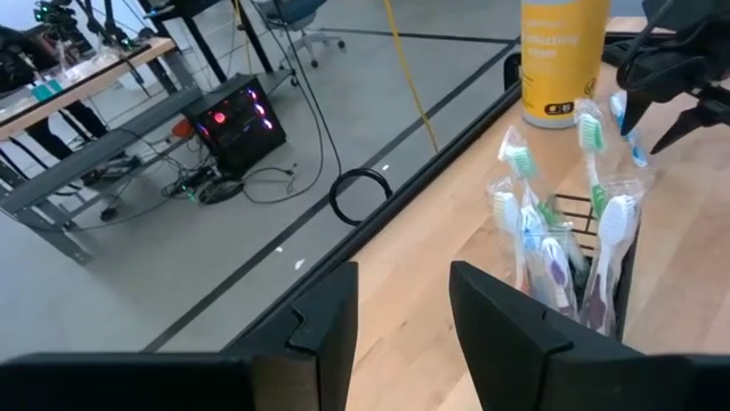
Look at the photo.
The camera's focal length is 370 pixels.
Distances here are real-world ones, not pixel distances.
> Can you estimate how far the spot at x=435, y=246 is from the spot at x=171, y=195? No need to be exact. Don't use digits.
Two hundred fifty-five centimetres
> Has the spot at x=435, y=246 got more than 79 centimetres of space between it and the camera?
No
> Range to the spot at x=319, y=153? No need to be exact. Don't use digits.
Two hundred thirty-seven centimetres
